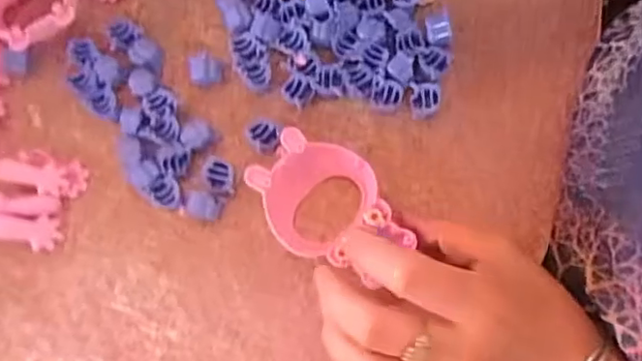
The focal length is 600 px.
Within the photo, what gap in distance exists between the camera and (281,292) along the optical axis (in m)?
0.331

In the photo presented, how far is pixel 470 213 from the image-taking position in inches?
13.18

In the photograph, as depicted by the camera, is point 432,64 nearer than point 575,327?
No

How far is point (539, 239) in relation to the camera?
32.6 centimetres

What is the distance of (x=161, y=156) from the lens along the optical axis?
13.61 inches

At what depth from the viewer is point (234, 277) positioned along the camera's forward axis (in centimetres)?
33.5

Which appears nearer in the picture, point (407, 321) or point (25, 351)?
point (407, 321)

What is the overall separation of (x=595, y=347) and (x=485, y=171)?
0.367ft

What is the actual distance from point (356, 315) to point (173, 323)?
0.119 metres

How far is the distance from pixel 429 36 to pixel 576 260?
0.153 m

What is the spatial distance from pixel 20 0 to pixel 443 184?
28.6cm

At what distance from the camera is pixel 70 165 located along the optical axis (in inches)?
13.98

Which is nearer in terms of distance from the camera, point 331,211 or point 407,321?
point 407,321

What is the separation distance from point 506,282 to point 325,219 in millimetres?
110

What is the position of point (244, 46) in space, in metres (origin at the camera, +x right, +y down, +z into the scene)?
(-0.045, -0.079, 0.363)

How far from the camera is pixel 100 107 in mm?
360

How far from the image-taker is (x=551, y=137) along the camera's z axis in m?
0.345

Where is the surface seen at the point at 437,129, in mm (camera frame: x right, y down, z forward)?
(69, -30, 354)

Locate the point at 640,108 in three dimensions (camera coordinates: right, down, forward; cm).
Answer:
(13.7, -3.1, 25.4)

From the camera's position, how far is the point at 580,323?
11.28 inches
